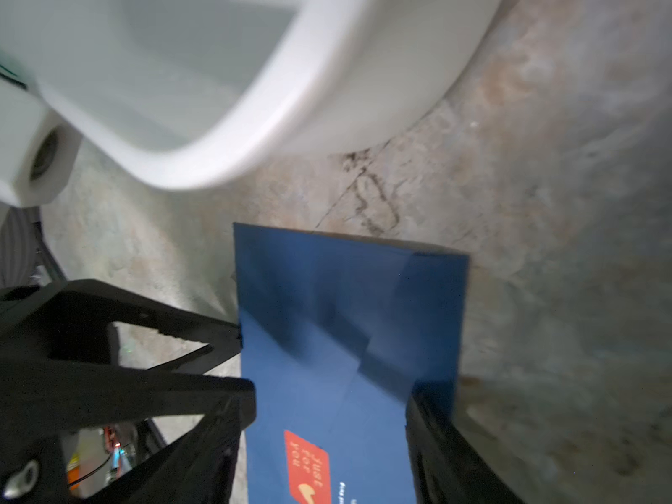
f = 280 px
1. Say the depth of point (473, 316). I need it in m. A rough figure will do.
0.08
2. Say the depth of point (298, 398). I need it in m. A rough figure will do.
0.13
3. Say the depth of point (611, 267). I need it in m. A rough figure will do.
0.07
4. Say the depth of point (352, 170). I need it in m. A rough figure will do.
0.09
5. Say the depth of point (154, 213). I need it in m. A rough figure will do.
0.17
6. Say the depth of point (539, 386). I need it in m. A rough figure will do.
0.08
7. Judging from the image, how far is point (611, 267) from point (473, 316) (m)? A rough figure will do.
0.03
